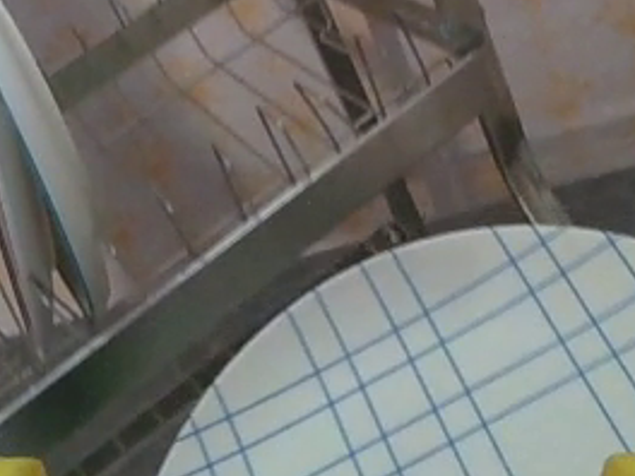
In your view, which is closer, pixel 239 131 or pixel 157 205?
pixel 239 131

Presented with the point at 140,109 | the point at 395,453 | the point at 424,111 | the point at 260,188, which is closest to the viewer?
the point at 395,453

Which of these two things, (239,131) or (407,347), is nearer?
(407,347)

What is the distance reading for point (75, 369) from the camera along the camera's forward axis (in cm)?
38.0

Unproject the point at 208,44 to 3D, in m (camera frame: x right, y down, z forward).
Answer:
(-0.088, -0.156, 0.745)

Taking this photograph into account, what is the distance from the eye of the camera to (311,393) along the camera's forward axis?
33.8 cm

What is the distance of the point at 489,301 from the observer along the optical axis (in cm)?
32.5

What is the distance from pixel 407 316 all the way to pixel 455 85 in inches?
5.08

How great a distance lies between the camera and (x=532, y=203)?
21.04 inches

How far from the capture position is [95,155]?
82.9 cm

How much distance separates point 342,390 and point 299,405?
16 mm

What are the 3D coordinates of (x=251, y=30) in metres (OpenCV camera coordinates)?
(-0.053, -0.166, 0.736)

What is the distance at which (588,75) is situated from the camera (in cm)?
76.4

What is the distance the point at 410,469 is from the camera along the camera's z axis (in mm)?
317

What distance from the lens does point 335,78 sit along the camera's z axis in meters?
0.68

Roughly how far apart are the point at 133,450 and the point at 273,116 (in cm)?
29.6

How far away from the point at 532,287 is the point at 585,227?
1.670ft

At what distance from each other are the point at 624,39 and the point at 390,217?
239 millimetres

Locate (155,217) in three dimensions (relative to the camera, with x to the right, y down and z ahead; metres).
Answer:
(-0.152, -0.020, 0.883)

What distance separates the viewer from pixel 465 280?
13.00 inches

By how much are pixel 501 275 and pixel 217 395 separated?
4.32 inches

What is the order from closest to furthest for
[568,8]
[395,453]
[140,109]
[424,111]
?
[395,453]
[424,111]
[568,8]
[140,109]

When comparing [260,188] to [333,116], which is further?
[260,188]
